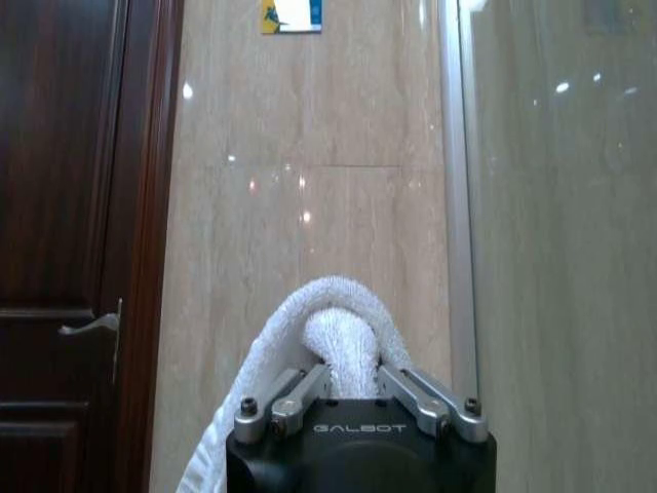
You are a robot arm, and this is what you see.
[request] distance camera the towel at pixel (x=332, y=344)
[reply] About 7.1 inches from the camera.
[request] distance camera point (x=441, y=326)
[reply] About 22.4 inches from the camera.
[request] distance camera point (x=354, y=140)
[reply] About 24.5 inches from the camera.
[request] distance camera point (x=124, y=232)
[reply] About 27.9 inches from the camera.
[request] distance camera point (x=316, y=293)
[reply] About 7.9 inches from the camera.
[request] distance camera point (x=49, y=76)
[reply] About 29.9 inches from the camera.
